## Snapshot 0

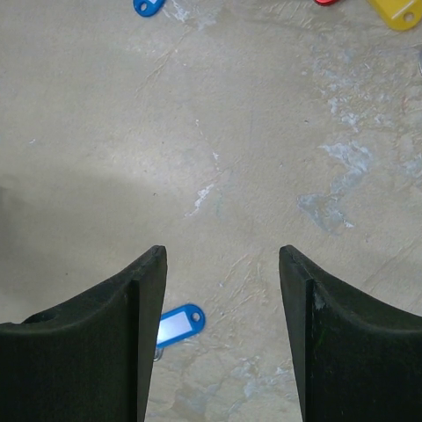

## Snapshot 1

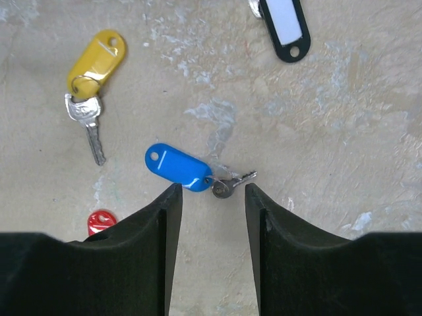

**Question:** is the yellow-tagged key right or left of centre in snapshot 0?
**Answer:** right

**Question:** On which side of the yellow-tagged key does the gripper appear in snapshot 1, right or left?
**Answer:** right

